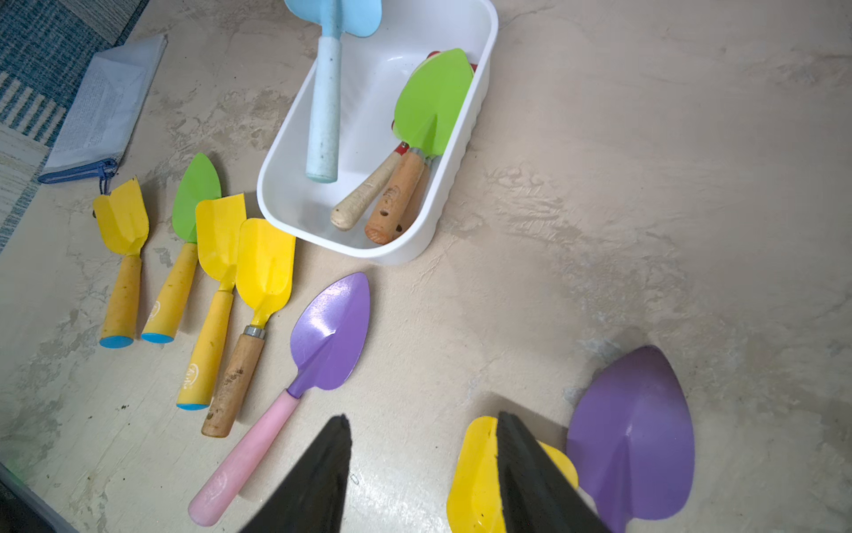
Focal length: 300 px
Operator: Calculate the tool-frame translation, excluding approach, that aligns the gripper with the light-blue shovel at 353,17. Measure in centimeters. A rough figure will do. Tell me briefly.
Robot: Just 6 centimetres to the left and 15 centimetres up.
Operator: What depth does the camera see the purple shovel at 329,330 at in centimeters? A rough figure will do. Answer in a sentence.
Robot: Its depth is about 28 centimetres.
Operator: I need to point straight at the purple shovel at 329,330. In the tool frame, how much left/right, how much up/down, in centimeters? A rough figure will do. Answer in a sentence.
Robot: To line the gripper up with the purple shovel at 329,330 in its own frame, it should move 9 centimetres to the left and 9 centimetres down.
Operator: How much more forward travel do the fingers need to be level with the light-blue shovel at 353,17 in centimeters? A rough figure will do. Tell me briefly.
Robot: 25 centimetres more.
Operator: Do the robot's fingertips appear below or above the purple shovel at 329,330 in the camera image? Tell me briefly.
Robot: The robot's fingertips appear below the purple shovel at 329,330 in the camera image.
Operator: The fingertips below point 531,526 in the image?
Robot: No.
